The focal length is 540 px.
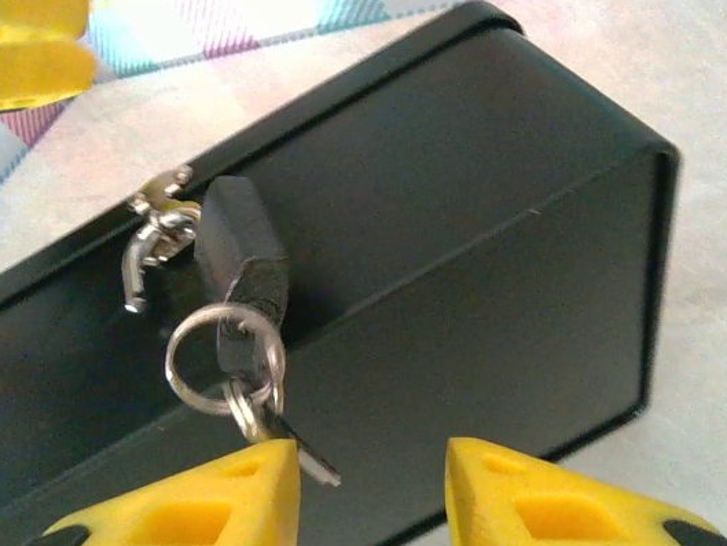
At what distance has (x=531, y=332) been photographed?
16.0 cm

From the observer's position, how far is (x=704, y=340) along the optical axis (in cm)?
25.6

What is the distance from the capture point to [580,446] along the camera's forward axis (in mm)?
246

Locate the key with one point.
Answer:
(242, 344)

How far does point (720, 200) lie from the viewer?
29.5cm

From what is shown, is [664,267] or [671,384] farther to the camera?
[671,384]

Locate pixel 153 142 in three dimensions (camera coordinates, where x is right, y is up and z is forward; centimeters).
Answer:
(-23.0, 14.3, 58.6)

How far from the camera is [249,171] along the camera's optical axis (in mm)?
160

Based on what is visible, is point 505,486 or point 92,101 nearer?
point 505,486

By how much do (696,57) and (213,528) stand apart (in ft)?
1.387

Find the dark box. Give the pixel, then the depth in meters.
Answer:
(478, 234), 0.124 meters

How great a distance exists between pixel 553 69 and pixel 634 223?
4.6cm

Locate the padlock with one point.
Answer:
(242, 250)

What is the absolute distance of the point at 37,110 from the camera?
0.768 m

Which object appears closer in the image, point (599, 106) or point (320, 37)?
point (599, 106)

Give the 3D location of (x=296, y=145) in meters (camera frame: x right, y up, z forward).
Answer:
(-0.020, 0.038, 0.160)

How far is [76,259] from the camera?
0.168m

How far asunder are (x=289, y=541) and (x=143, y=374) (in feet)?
0.222

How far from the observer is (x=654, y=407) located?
0.247 meters

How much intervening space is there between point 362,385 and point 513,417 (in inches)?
3.12
